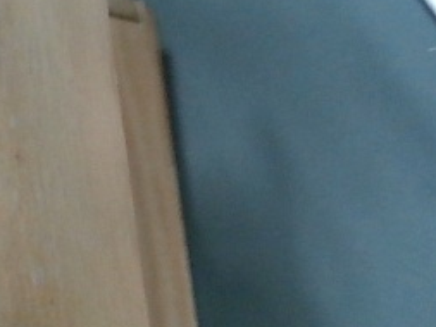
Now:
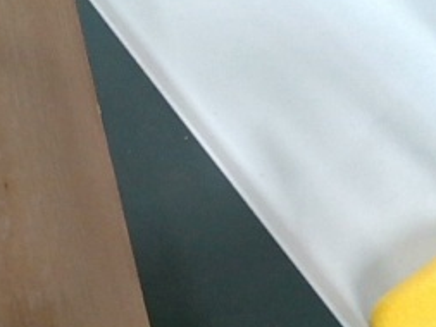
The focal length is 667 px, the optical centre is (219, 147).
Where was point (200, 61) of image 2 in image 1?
out of view
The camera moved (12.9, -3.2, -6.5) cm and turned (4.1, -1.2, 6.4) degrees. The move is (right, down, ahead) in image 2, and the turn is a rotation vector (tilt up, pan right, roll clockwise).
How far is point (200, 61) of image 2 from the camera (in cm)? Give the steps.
Match in image 1: out of view, so can't triangulate
Depth by eye ≈ 39.3 cm
